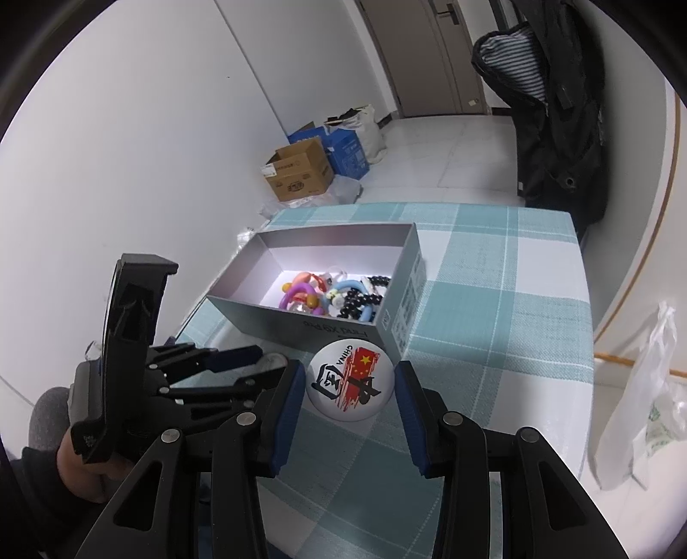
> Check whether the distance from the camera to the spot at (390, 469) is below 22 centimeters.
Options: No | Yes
Yes
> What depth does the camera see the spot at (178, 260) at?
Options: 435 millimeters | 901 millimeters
901 millimeters
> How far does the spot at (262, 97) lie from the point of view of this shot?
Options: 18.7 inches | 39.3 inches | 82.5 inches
39.3 inches
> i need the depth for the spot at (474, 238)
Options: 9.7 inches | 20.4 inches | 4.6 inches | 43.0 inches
9.7 inches
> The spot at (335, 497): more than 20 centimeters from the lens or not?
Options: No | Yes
No
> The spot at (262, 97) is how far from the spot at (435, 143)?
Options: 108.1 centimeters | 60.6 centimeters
108.1 centimeters
